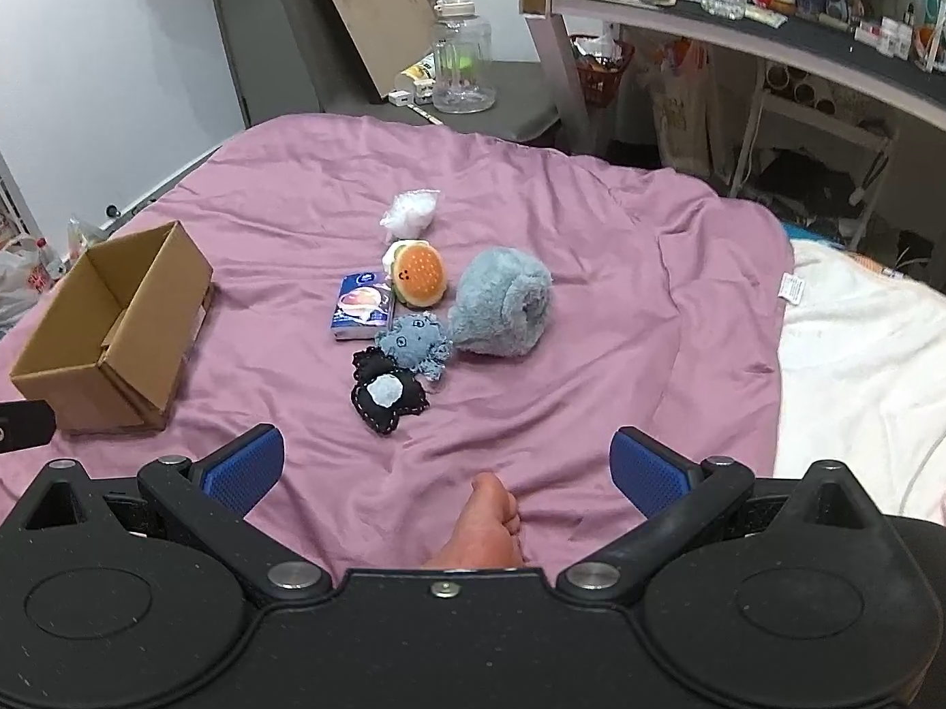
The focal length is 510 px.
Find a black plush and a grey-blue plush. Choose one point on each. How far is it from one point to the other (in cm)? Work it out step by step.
Black plush: pixel (371, 362), depth ≈ 40.7 cm
Grey-blue plush: pixel (504, 291), depth ≈ 39.5 cm
Difference in the image plane ≈ 12.0 cm
Depth difference = 40.7 − 39.5 = 1.2 cm
Distance = √(difference in the image plane² + depth difference²) = √(12.0² + 1.2²) = 12.1 cm
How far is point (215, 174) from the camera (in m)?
0.754
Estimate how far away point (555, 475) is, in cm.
34.9
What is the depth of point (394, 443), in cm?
38.2
